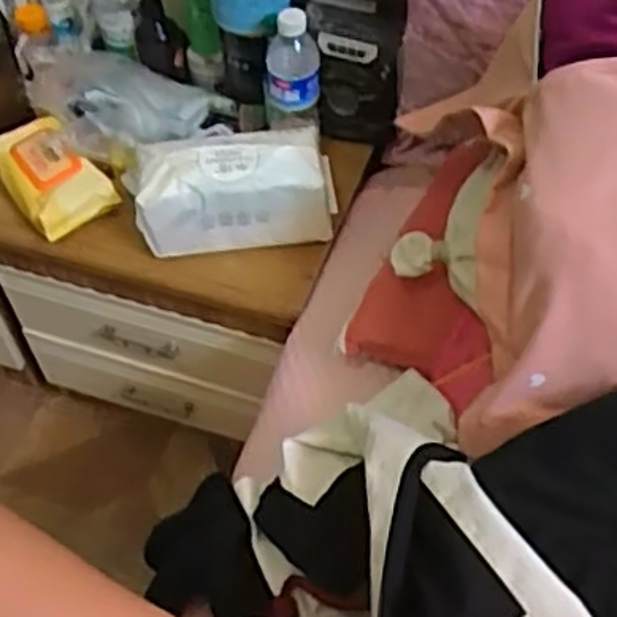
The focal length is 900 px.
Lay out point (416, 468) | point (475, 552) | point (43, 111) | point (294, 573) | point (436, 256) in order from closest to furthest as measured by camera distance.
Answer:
1. point (475, 552)
2. point (416, 468)
3. point (294, 573)
4. point (436, 256)
5. point (43, 111)

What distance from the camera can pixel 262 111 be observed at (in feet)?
3.799

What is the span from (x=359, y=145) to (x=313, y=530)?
582mm

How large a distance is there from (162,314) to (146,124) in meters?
0.242

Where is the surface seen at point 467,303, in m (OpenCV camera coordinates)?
(0.155, -0.005, 0.878)

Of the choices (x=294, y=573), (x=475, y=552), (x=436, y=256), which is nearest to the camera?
(x=475, y=552)

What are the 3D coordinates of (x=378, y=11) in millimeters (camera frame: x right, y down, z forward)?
(83, -352, 1052)

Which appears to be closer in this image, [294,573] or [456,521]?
[456,521]

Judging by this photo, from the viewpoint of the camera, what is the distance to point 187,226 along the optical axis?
1024 mm

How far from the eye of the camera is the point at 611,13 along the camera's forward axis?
704 millimetres

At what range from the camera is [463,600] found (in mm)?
610

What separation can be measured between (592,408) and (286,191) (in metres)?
0.485

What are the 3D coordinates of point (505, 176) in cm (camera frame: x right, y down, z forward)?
(16.4, -11.0, 74.7)

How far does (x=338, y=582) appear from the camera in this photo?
0.723 meters

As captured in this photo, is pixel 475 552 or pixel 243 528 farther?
pixel 243 528

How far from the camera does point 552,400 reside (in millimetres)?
701

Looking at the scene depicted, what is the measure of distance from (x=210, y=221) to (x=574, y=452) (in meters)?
0.534

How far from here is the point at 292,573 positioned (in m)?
0.772

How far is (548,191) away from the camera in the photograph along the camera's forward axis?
67.4 centimetres

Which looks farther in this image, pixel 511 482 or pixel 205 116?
pixel 205 116

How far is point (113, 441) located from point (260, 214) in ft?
1.901

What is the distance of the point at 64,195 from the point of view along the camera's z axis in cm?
110.9

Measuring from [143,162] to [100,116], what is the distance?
0.172 meters
